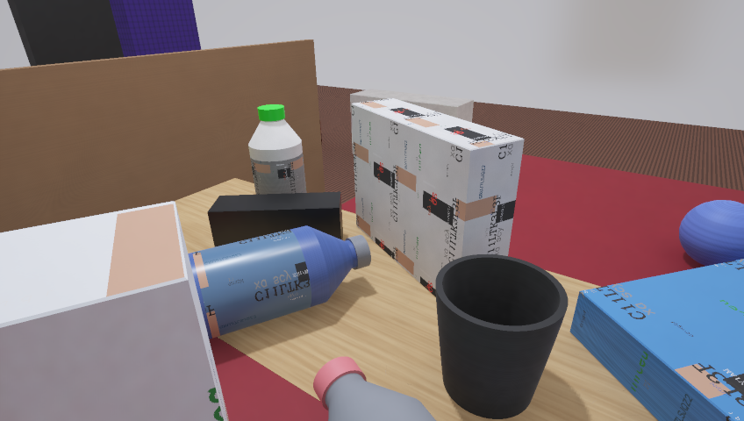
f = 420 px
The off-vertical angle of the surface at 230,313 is 0°.
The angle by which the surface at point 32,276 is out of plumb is 90°.
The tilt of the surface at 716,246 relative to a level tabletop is 89°.
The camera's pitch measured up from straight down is 64°.
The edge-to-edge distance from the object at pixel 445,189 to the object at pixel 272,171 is 7.2 centimetres.
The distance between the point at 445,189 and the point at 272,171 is 23.5 centimetres.
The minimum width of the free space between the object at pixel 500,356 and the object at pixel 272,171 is 26.6 centimetres.
